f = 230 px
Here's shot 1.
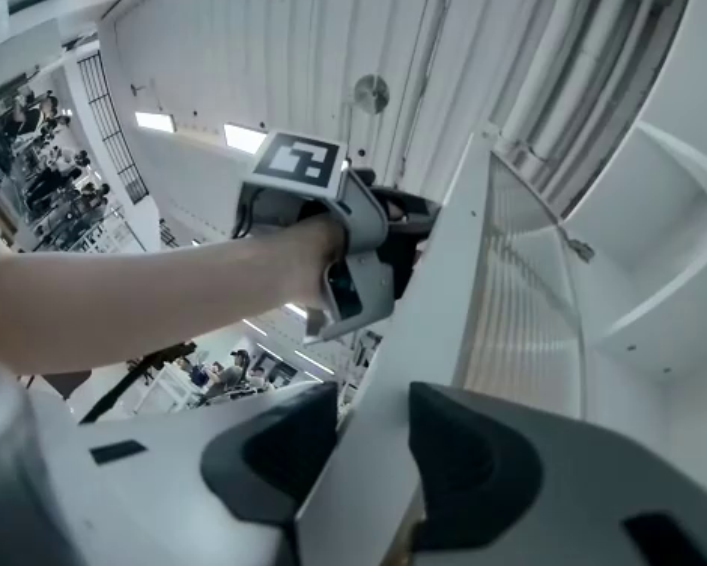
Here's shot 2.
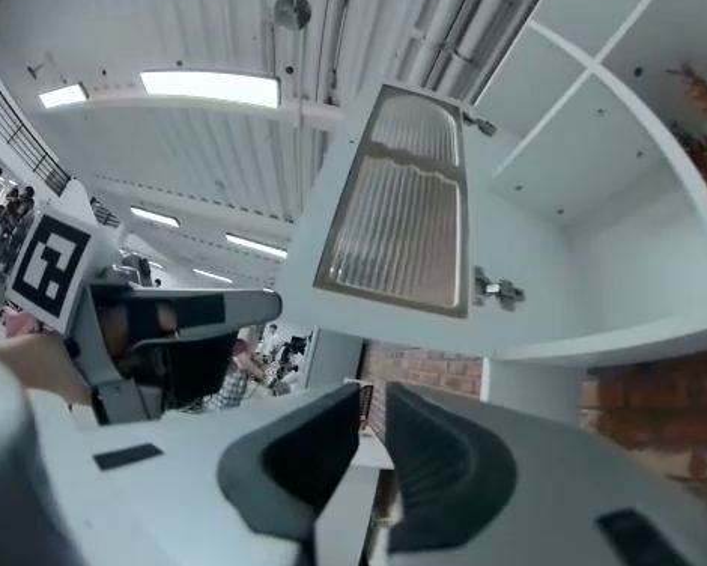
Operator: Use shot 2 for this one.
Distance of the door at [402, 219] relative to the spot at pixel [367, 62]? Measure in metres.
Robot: About 1.55 meters
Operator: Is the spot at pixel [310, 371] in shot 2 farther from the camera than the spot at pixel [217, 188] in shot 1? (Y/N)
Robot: N
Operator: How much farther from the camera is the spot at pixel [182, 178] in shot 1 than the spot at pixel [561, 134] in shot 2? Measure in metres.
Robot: 2.90 meters
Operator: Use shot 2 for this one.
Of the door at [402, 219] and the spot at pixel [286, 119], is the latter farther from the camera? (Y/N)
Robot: Y
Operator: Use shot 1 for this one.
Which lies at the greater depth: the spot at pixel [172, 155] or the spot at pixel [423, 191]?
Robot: The spot at pixel [172, 155]
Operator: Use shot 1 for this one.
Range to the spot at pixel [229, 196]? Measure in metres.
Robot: About 2.84 meters
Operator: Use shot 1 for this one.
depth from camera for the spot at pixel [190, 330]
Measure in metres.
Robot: About 0.13 meters
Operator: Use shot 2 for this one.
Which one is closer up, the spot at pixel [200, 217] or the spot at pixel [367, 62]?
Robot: The spot at pixel [367, 62]
